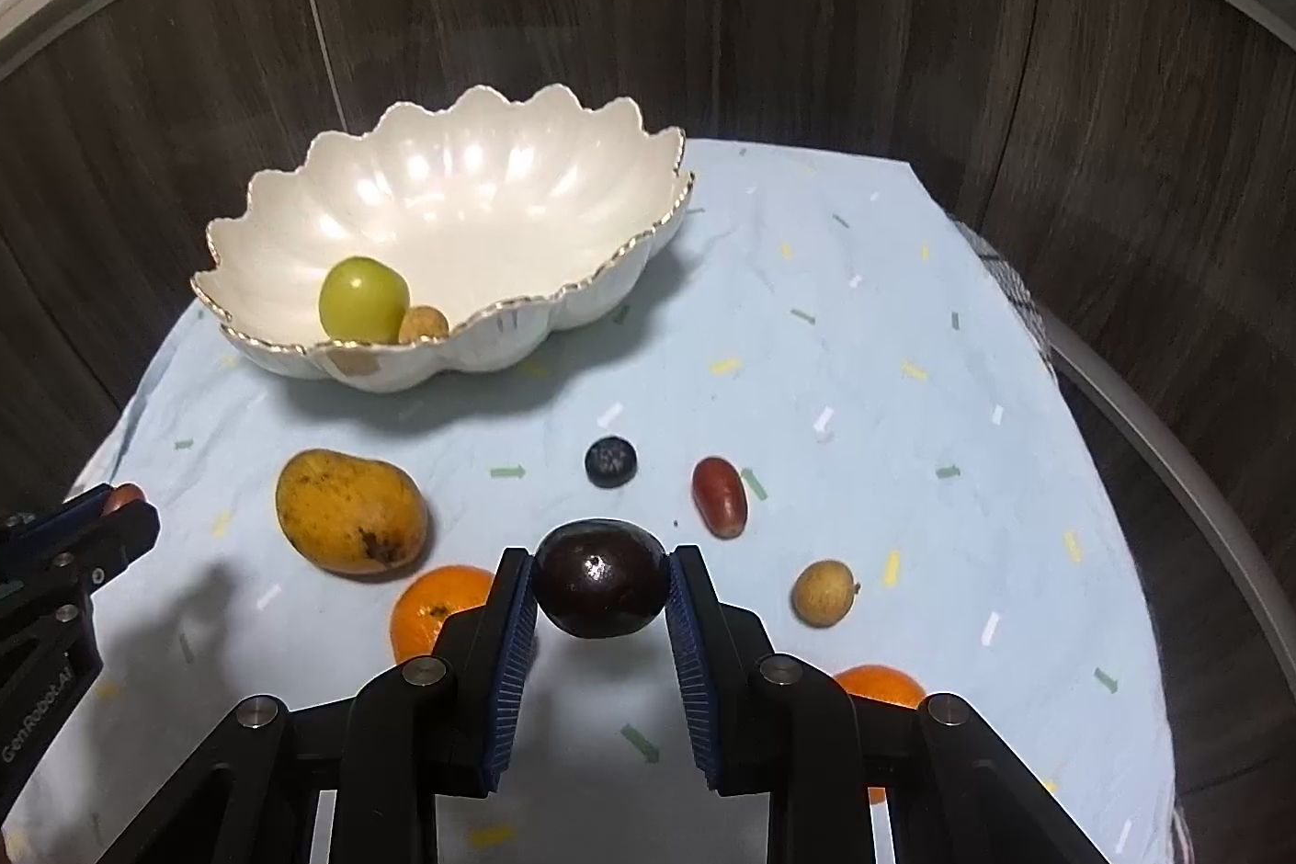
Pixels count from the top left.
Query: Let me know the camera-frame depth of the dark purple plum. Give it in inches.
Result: 4.1 inches
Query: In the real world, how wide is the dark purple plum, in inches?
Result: 1.1 inches
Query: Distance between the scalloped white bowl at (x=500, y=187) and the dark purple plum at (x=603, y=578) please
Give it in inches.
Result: 13.2 inches
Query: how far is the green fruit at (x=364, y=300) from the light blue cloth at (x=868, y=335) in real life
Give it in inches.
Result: 10.0 inches
